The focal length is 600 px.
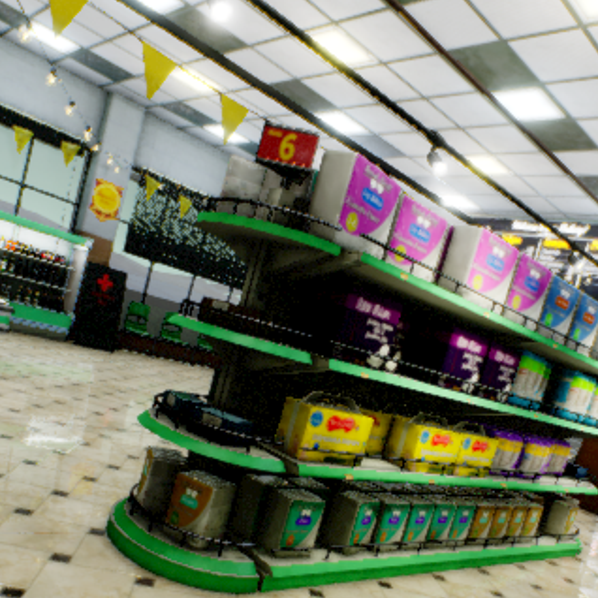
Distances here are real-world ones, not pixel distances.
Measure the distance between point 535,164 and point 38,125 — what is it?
9047 millimetres

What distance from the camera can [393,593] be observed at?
3.55 metres

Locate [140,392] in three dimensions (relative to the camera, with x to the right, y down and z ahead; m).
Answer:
(-2.27, 1.41, 8.80)

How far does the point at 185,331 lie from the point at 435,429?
11.8 m

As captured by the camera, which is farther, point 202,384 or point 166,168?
point 166,168

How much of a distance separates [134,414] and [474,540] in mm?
4262

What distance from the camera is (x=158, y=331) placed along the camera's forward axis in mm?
14811

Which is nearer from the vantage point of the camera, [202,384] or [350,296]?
[350,296]

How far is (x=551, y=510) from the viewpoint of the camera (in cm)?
571

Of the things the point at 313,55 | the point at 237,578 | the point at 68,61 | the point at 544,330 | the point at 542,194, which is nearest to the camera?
the point at 237,578

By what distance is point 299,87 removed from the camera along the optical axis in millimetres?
9895

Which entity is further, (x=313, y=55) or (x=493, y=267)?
(x=313, y=55)

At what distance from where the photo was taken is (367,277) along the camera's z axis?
12.4ft

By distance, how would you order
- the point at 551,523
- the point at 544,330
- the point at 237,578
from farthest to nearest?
the point at 551,523
the point at 544,330
the point at 237,578

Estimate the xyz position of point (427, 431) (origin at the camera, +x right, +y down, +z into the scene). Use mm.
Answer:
(876, 906, 3918)

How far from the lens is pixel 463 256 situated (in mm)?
4025

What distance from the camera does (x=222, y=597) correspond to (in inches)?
116

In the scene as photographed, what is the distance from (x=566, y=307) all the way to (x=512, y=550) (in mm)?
2127

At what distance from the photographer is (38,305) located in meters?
12.7

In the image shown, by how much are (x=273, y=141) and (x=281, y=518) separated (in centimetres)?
213

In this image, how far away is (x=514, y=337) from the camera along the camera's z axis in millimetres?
4653

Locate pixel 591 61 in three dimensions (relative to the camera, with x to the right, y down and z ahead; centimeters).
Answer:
(309, -242, 667)

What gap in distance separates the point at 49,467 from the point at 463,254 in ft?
10.8
